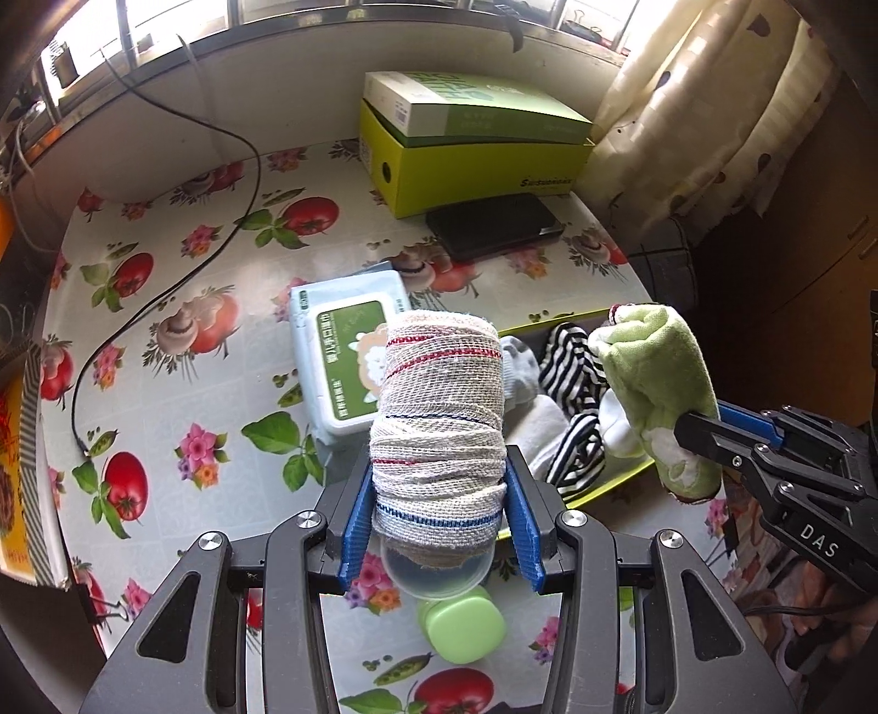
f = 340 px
Of the two, the shallow yellow-green box and the white cloth seen at <620, 440>, which one is farther back? Answer in a sentence.
Of the shallow yellow-green box and the white cloth seen at <620, 440>, the camera is farther from the shallow yellow-green box.
I'm curious how wide the woven white roll is. No need to be exact. Answer in a sentence.
The span of the woven white roll from edge to edge is 4cm.
Which is the more faraway one, the woven white roll or the black phone? Answer in a sentence.
Of the two, the woven white roll and the black phone, the farther is the black phone.
